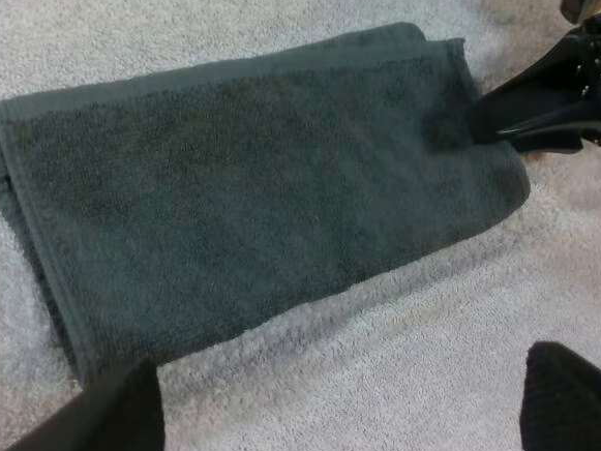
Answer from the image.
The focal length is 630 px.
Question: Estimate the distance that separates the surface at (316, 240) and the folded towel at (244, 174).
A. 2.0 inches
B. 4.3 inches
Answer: A. 2.0 inches

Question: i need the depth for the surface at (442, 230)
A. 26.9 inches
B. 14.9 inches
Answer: B. 14.9 inches

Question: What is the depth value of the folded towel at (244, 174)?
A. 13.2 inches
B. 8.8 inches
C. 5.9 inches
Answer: A. 13.2 inches

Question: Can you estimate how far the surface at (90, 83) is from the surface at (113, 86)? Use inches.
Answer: 0.4 inches

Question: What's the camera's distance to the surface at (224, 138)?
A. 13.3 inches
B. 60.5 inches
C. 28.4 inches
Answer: A. 13.3 inches

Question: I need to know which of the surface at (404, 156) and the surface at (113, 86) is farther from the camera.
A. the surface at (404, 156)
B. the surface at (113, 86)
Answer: A. the surface at (404, 156)

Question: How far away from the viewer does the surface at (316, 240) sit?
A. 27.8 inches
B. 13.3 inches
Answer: B. 13.3 inches

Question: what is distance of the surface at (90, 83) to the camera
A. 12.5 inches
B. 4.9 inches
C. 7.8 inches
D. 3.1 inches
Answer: A. 12.5 inches

